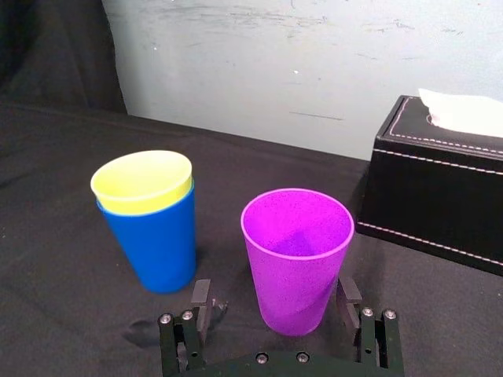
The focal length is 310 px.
### How long is it, the purple cup at pixel column 297, row 229? A rough figure will do.
4 inches.

### how far apart the blue cup at pixel column 156, row 239 and the tissue box at pixel column 432, row 200
A rough figure will do.
8 inches.

### Given the yellow-green cup at pixel column 140, row 182 and the blue cup at pixel column 156, row 239, return the one farther from the camera.
The yellow-green cup.

### Find the distance between the purple cup at pixel column 297, row 229 and the camera. A rough figure will do.
9 inches.

### Give your best guess for how wide the purple cup at pixel column 297, row 229 is. A rough figure will do.
2 inches.

